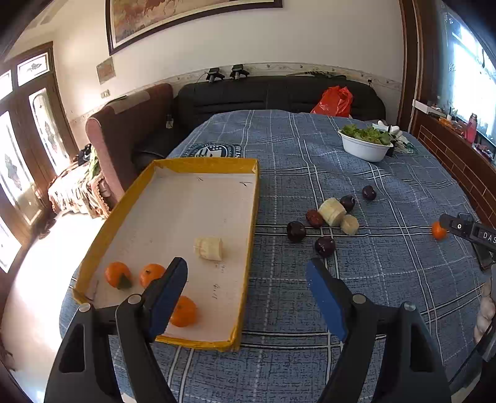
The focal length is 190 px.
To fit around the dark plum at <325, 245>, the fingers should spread 2.9 cm.
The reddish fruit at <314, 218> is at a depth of 27.3 cm.
